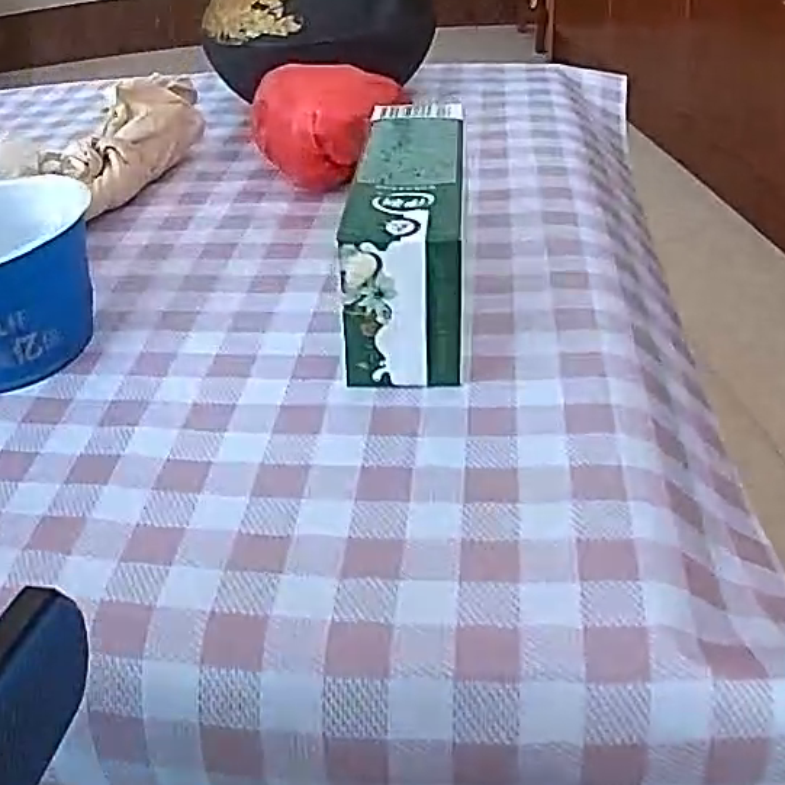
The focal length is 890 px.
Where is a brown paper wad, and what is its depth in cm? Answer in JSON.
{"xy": [138, 135], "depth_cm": 42.0}
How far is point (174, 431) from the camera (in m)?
0.261
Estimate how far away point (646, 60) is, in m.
1.750
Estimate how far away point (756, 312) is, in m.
1.213
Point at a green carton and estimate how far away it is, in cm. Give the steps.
Position in the image: (407, 251)
Edges: (334, 247), (466, 245)
Size in pixels = sqrt((466 - 334)**2 + (247 - 245)**2) = 132 px
Actual size ~ 3.8 cm
Distance = focal length * actual size / size in pixels = 890 * 3.8 / 132 = 25.6 cm
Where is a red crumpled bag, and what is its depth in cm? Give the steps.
Position in the image: (319, 124)
Edges: (276, 170), (351, 65)
Size in pixels = sqrt((351 - 276)**2 + (170 - 65)**2) = 129 px
Actual size ~ 5.9 cm
Distance = focal length * actual size / size in pixels = 890 * 5.9 / 129 = 40.7 cm
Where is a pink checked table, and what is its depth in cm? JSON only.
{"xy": [312, 534], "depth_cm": 22.3}
